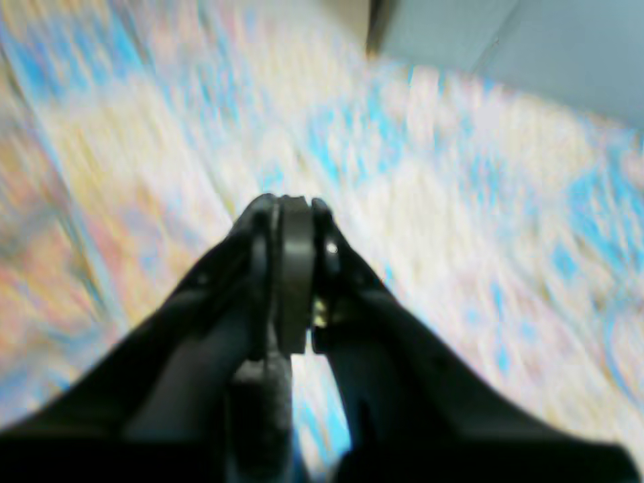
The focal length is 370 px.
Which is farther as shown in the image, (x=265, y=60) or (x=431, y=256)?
(x=265, y=60)

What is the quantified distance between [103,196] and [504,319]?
12.11 inches

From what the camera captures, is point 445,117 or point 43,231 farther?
point 445,117

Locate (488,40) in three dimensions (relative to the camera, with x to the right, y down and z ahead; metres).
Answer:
(0.156, -0.191, 0.360)

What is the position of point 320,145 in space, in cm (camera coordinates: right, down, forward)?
(-0.2, -8.6, 32.8)

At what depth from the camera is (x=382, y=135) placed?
350mm

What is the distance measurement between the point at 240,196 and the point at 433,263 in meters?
0.16

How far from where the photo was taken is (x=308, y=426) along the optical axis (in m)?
0.21

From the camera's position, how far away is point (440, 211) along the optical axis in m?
0.32

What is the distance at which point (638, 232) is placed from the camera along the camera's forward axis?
343 millimetres

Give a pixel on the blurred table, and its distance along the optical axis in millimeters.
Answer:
[459,168], 345 millimeters

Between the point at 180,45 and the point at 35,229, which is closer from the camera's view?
the point at 35,229

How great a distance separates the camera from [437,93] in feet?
1.29

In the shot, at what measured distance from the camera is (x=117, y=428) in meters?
0.05

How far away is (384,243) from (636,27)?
290 mm

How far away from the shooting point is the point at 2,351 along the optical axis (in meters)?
0.20

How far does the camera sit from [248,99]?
33.9 centimetres

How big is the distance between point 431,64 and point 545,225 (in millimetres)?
195
